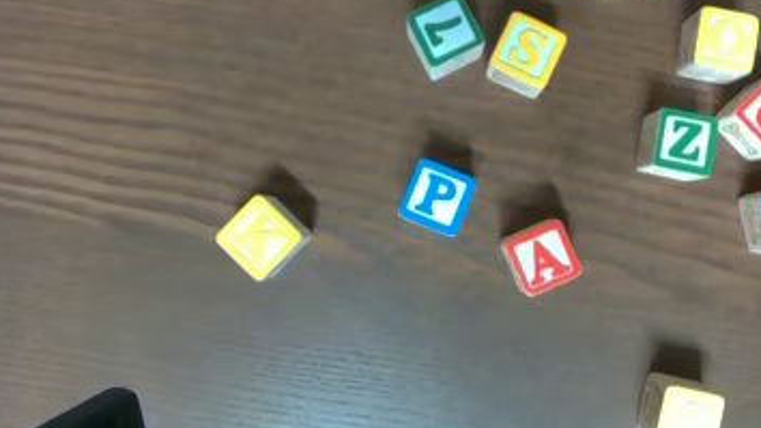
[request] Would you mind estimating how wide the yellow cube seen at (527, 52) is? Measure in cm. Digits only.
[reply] 2.9
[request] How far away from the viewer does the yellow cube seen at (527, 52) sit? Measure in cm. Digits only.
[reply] 34.2
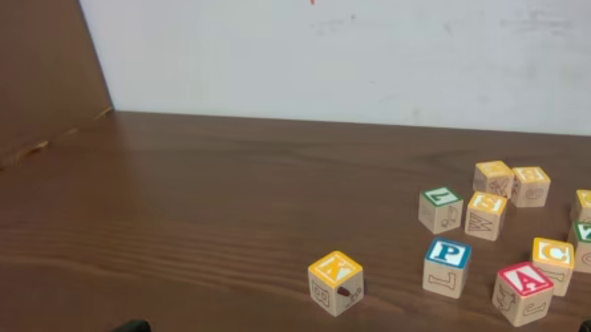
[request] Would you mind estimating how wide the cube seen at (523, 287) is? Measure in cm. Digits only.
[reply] 4.3
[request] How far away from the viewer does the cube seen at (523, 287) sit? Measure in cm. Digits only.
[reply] 29.6
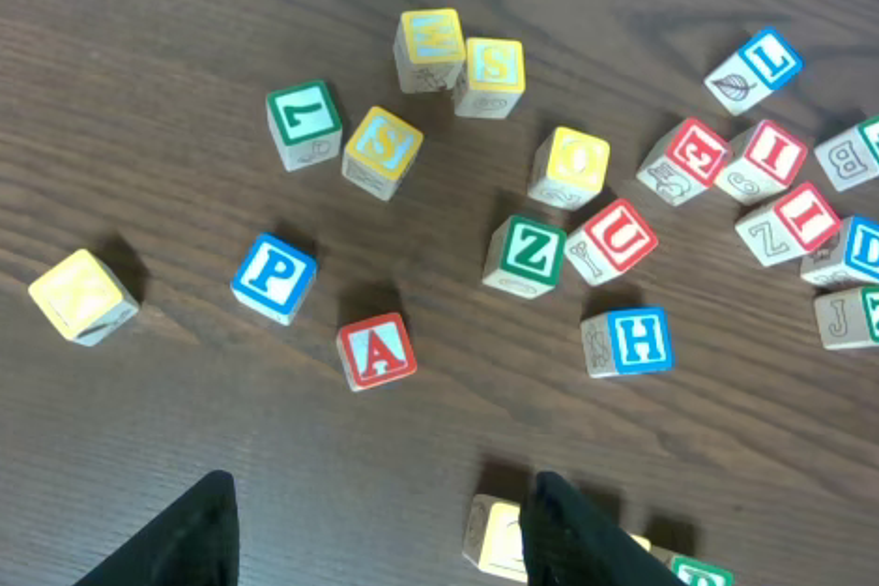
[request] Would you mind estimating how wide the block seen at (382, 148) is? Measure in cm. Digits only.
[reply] 3.1
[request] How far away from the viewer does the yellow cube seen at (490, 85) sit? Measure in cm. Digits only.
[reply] 31.1
